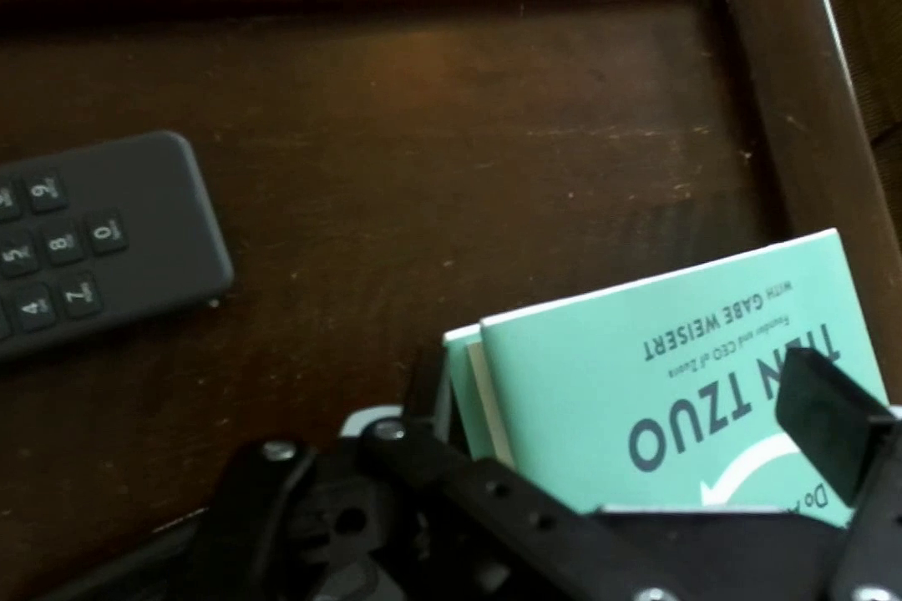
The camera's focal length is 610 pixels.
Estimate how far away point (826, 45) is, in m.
0.241
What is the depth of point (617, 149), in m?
0.234
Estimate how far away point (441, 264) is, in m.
0.205
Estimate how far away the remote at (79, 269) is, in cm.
14.7
